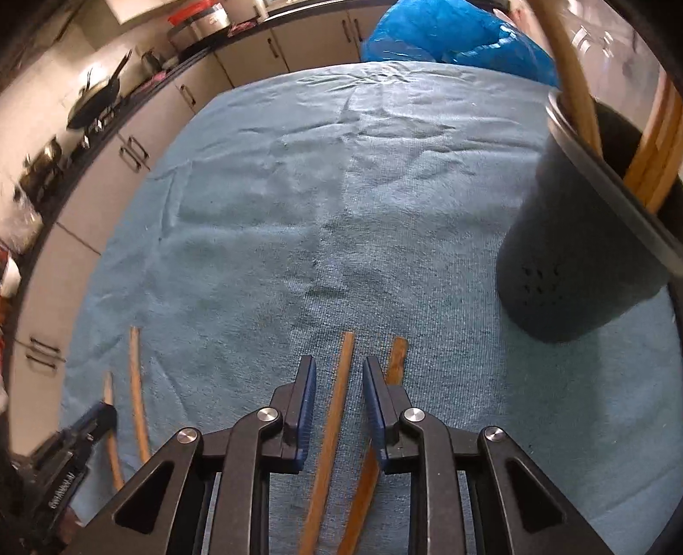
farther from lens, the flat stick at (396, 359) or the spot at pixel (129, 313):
the spot at pixel (129, 313)
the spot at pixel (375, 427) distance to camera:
8 cm
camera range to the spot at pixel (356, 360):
13 cm
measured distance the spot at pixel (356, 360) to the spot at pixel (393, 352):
2 cm
